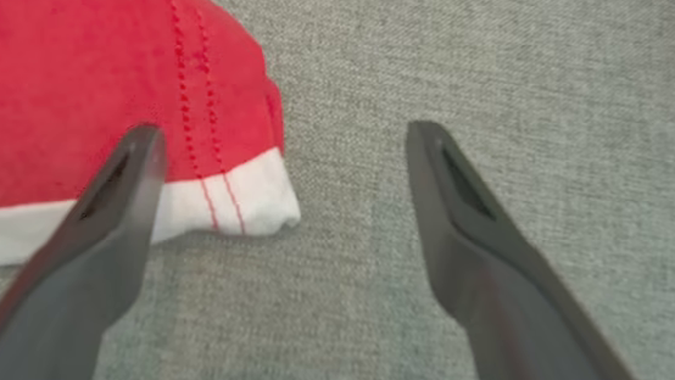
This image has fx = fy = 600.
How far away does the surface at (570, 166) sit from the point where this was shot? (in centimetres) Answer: Depth: 15.0 centimeters.
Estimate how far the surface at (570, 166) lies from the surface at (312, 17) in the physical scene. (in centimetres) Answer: ~7.0 centimeters
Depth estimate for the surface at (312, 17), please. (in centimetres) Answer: The camera is 14.2 centimeters from the surface at (312, 17).
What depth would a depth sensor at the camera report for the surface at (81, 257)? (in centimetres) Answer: Approximately 7.8 centimeters.
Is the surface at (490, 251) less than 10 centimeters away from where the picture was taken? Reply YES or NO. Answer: YES
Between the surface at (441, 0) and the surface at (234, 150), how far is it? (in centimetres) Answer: My estimate is 7.1 centimeters.
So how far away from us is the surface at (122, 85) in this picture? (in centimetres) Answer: The surface at (122, 85) sits about 10.6 centimeters away.
